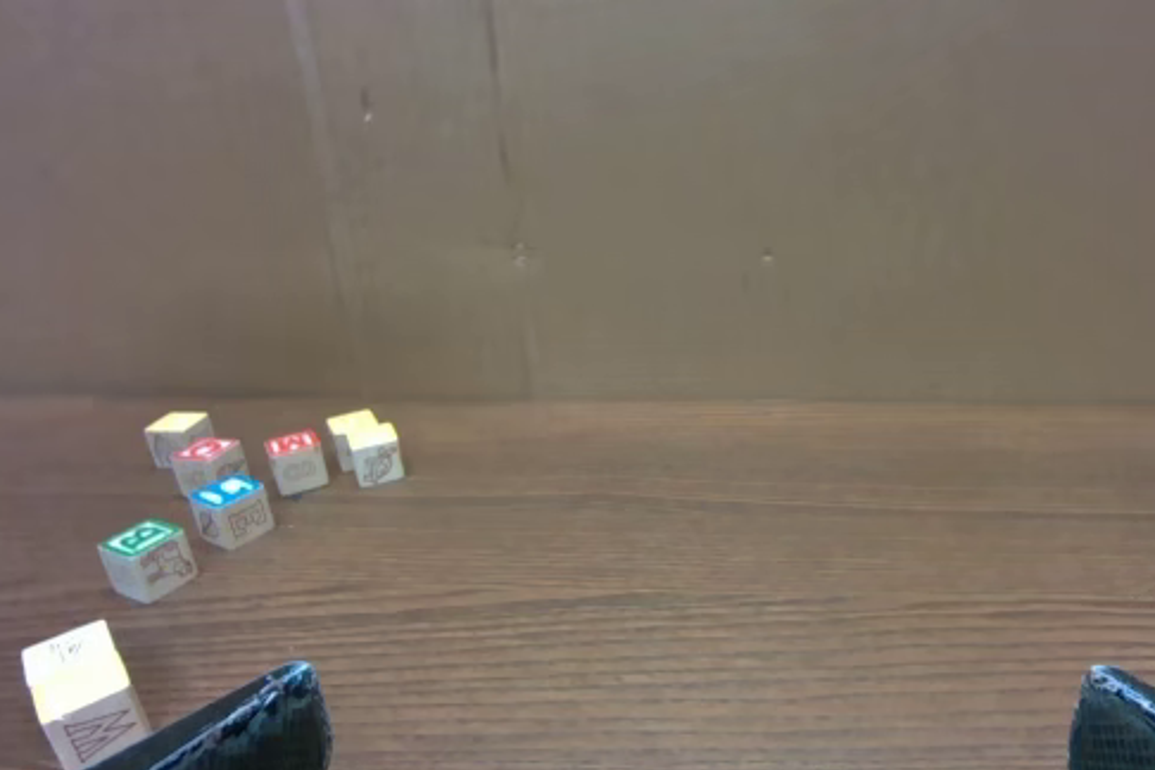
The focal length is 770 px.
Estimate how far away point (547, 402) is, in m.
0.634
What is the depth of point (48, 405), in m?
0.656
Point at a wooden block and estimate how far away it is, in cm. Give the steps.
Pixel: (148, 557)
Opposite edges: (133, 529), (165, 593)
Apparent size = sqrt((165 - 133)**2 + (593 - 529)**2) = 72 px
Physical size ~ 3.8 cm
Distance = focal length * physical size / apparent size = 770 * 3.8 / 72 = 40.6 cm
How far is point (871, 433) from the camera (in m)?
0.571
